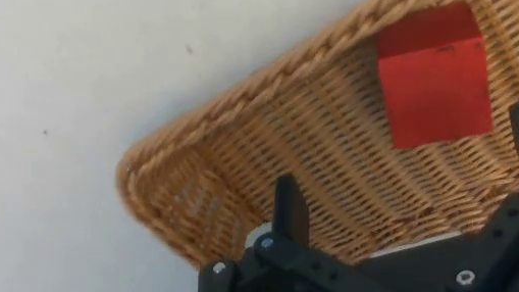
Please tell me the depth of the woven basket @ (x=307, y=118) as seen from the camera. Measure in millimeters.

Close to 367 mm.

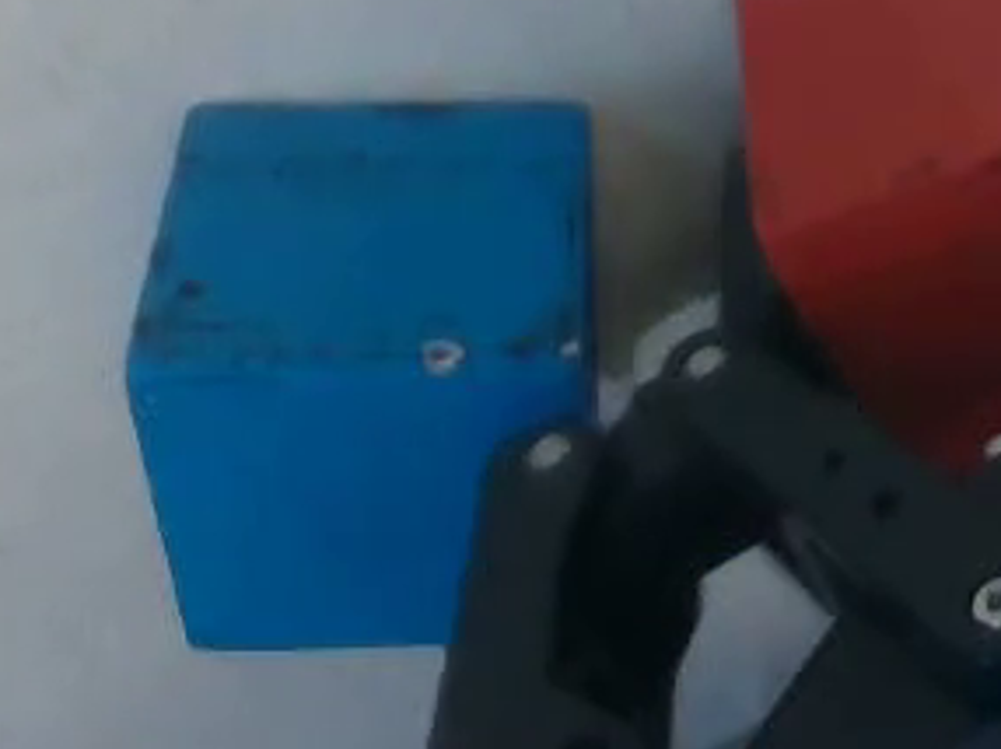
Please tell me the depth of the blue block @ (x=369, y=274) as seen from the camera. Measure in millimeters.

Close to 242 mm.

